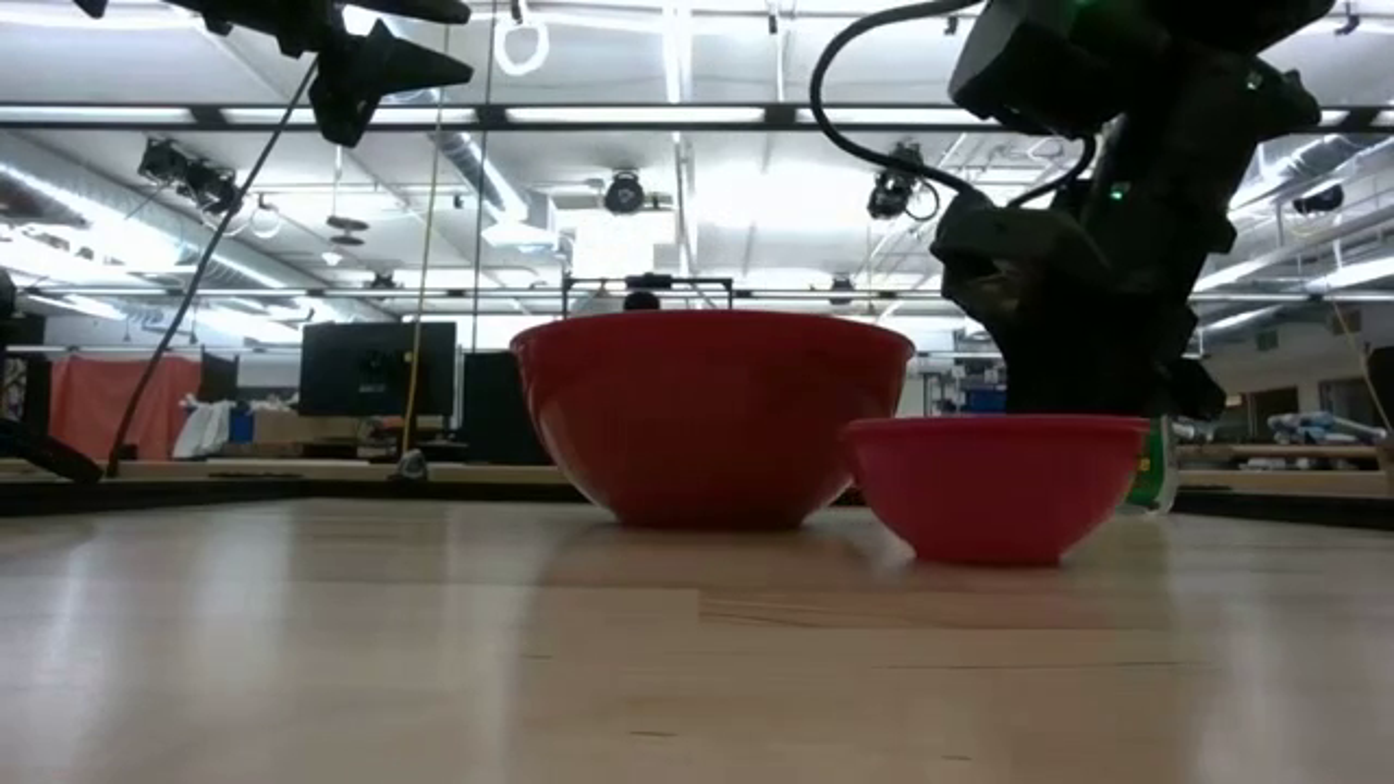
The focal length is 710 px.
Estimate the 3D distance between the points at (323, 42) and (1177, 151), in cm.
46.2
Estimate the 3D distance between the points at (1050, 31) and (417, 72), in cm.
36.1
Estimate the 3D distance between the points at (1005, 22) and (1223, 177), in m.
0.109
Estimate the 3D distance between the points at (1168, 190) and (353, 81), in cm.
44.4
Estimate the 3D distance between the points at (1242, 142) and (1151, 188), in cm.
4.1
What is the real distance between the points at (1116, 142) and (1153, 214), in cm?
4.3
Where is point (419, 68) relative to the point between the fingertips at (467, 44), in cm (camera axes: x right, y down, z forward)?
-3.4, 0.9, 1.2
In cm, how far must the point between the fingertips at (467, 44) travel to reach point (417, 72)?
3.8
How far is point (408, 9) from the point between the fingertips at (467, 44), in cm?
4.1
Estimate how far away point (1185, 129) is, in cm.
29.1
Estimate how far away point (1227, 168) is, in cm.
29.0
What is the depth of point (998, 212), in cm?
26.3
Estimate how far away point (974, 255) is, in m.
0.265
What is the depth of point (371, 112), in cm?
50.4
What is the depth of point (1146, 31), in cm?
28.2
